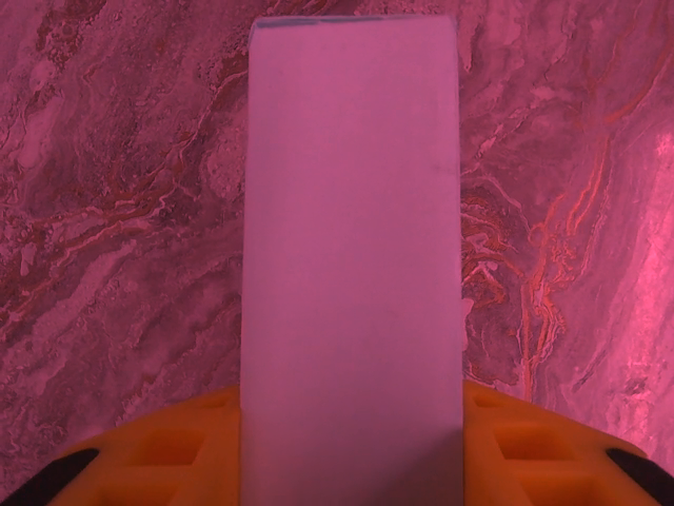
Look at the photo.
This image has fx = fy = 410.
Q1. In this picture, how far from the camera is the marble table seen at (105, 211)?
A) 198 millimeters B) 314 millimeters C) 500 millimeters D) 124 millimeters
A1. A)

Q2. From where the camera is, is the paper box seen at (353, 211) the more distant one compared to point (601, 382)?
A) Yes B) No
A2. B)

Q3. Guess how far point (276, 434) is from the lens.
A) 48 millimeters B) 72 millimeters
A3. B)

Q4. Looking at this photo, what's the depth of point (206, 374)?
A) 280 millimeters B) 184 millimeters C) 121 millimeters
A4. B)

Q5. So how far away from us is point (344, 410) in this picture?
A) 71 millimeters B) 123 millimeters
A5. A)

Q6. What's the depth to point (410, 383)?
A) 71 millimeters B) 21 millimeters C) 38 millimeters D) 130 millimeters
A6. A)

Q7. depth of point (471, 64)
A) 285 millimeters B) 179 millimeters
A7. B)

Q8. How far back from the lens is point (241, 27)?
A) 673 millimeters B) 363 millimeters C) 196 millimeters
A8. C)

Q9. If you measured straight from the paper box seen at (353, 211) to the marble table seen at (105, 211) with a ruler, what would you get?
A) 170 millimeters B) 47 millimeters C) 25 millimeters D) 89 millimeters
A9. A)

